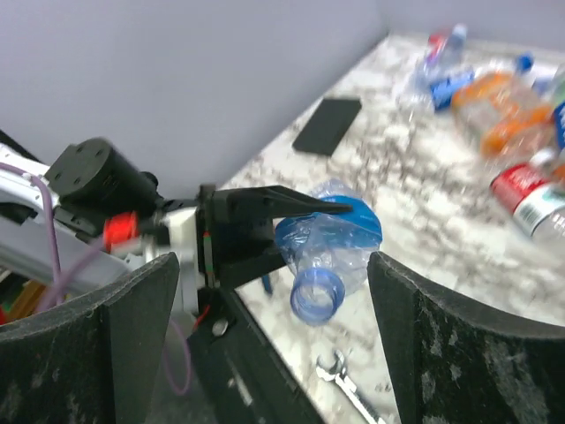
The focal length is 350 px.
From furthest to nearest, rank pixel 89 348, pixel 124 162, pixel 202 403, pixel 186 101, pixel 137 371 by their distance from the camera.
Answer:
1. pixel 186 101
2. pixel 202 403
3. pixel 124 162
4. pixel 137 371
5. pixel 89 348

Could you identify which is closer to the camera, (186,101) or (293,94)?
(186,101)

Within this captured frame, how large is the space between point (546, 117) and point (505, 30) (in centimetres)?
29.9

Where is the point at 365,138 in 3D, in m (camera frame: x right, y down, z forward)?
(0.171, -0.162, 0.733)

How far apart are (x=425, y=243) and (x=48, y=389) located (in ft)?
1.788

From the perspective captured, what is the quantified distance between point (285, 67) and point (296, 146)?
8.71 inches

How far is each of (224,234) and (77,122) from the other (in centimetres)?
58.2

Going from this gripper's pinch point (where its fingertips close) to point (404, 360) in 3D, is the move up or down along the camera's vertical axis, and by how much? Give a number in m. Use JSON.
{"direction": "down", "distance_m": 0.025}

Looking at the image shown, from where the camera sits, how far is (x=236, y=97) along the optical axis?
826 mm

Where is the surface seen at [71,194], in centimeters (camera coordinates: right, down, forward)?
(-15.2, -1.4, 24.4)

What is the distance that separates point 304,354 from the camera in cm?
53.2

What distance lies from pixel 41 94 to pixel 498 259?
0.805 meters

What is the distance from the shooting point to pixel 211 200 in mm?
253

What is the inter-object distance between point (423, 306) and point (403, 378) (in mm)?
31

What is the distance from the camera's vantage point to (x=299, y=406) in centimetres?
49.1

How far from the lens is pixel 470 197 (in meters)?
0.552

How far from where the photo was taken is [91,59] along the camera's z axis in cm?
63.7

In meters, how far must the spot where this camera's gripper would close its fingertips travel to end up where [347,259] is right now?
0.113

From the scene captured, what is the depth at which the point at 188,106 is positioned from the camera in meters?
0.775

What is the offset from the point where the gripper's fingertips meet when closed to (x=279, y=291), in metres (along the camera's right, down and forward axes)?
(-0.005, 0.117, 0.469)

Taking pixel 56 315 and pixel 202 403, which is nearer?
pixel 56 315

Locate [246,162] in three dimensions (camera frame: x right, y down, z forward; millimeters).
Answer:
(-103, -141, 930)

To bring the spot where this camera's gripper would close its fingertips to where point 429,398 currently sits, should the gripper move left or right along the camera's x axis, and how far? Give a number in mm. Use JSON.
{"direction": "right", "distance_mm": 42}

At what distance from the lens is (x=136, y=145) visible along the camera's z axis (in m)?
0.757

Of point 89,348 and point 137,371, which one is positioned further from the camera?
point 137,371

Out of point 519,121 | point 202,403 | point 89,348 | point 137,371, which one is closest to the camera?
point 89,348

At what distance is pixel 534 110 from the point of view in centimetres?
50.8
